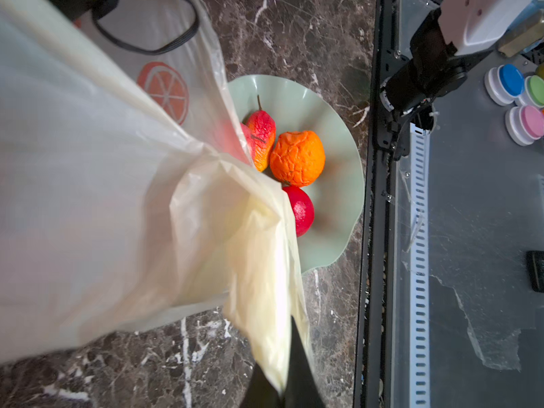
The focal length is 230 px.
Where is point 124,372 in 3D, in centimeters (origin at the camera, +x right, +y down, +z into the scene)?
(-14.8, 15.9, 24.2)

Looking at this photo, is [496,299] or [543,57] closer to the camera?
[496,299]

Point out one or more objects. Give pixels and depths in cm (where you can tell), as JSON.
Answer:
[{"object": "pale green wavy-rimmed dish", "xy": [342, 198], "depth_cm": 29.2}, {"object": "bag", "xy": [102, 177]}]

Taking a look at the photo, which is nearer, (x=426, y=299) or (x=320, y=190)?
(x=320, y=190)

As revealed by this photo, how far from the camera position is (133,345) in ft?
0.813

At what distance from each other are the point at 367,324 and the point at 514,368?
0.299 m

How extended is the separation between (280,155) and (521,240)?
21.07 inches

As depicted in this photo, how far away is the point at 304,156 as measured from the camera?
0.263 metres

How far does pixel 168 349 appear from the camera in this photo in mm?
255

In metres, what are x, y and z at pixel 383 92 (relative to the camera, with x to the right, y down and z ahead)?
(0.194, -0.181, 0.384)

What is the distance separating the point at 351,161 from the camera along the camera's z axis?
0.291 meters

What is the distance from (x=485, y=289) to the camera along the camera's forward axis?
1.280 ft

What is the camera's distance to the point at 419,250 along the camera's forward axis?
36.7cm

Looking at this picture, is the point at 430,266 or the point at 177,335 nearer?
the point at 177,335

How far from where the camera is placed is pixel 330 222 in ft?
0.951

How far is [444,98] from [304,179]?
0.405 m

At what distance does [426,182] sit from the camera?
39.7 centimetres

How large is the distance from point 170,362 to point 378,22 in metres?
0.622
